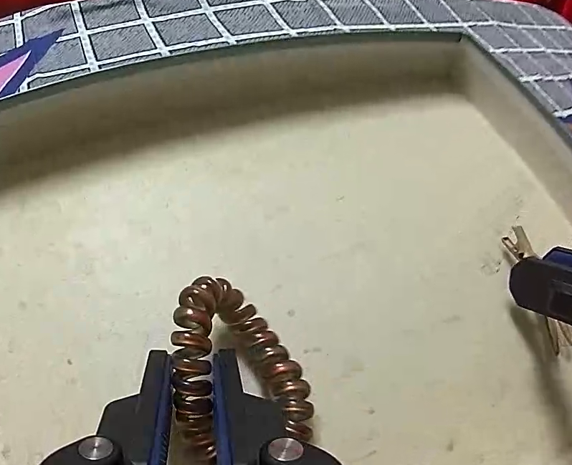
Query: Could you estimate how far the spot at pixel (114,428) is from the camera?
A) 8 cm
B) 11 cm
Result: A) 8 cm
Query: how far is the spot at pixel (381,279) from the spot at pixel (234,149) in real life
A) 5 cm
B) 2 cm
C) 8 cm
D) 3 cm
Result: C) 8 cm
Query: Say how far the spot at pixel (448,405) is from the spot at pixel (70,118).
A) 18 cm
B) 9 cm
Result: A) 18 cm
Query: What's the depth to the spot at pixel (234,149)?
A) 11 cm
B) 33 cm
C) 58 cm
D) 19 cm
Result: D) 19 cm
